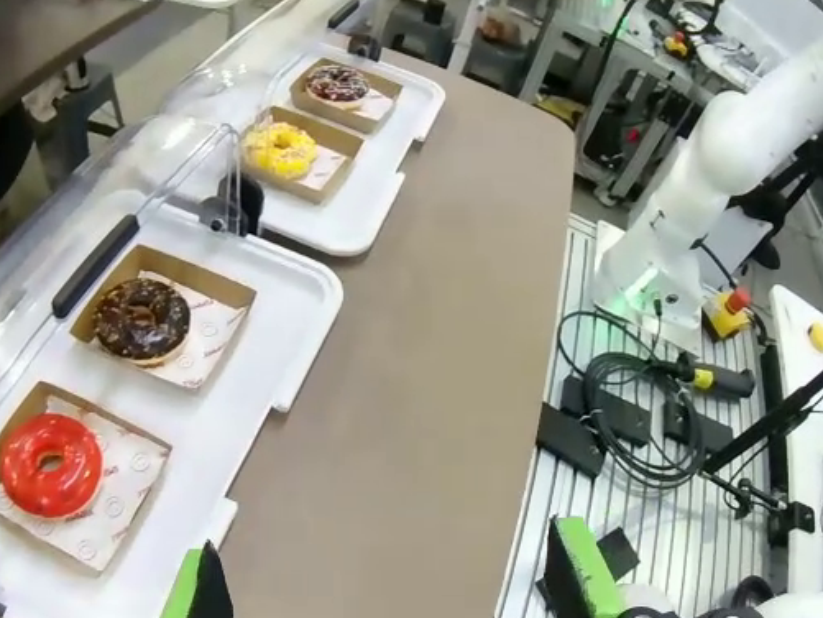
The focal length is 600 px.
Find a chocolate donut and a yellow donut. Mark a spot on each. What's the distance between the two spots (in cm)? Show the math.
Chocolate donut: pixel (145, 321), depth: about 54.7 cm
Yellow donut: pixel (280, 150), depth: about 71.2 cm
Gap across the image: about 25.5 cm
Depth gap = 71.2 - 54.7 = 16.5 cm
Total distance = sqrt(gap across the image^2 + depth gap^2) = sqrt(25.5^2 + 16.5^2) = 30.4 cm
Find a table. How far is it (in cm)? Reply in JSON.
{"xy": [432, 378], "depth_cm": 61.4}
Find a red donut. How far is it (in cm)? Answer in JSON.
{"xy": [51, 464], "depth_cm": 46.1}
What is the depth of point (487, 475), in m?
0.565
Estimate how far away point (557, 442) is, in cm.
75.9
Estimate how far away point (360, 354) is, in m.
0.613
